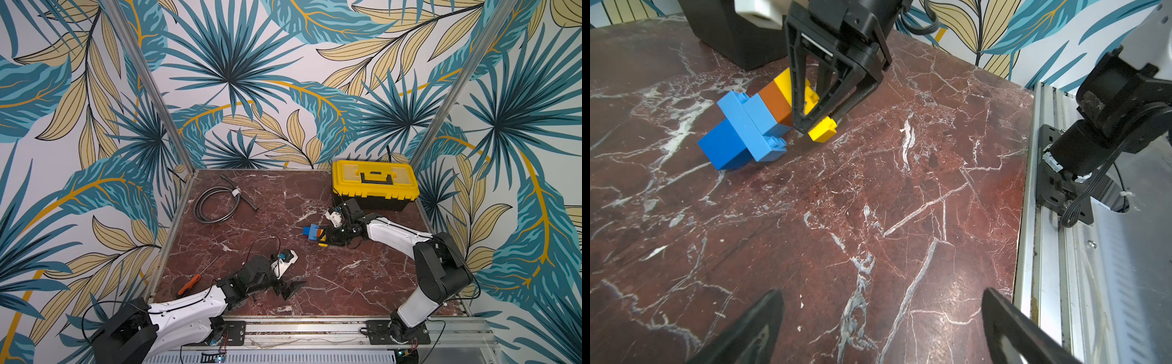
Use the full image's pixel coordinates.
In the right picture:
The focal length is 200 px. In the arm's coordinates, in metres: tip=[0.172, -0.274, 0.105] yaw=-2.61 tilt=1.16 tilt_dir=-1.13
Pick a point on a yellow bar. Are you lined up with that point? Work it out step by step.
Yellow bar: at (822, 129)
Spot straight below the gripper: (858, 322)
Error right in the picture ~ -0.052 m
Error up in the picture ~ 0.146 m
Picture right, in the arm's axes = (cos(yaw), sin(yaw)) = (cos(-2.61), sin(-2.61)) = (-0.862, -0.507)
Picture up, in the arm's axes = (-sin(yaw), cos(yaw)) = (0.507, -0.862)
Move = error right * picture right + error up * picture up = -0.052 * (-0.862, -0.507) + 0.146 * (0.507, -0.862) = (0.119, -0.099) m
Goal = tip + move = (0.172, -0.274) + (0.119, -0.099) = (0.291, -0.373) m
Length of the move = sqrt(0.119**2 + (-0.099)**2) = 0.155 m
Lined up (within 0.02 m)? 0.155 >= 0.02, so no
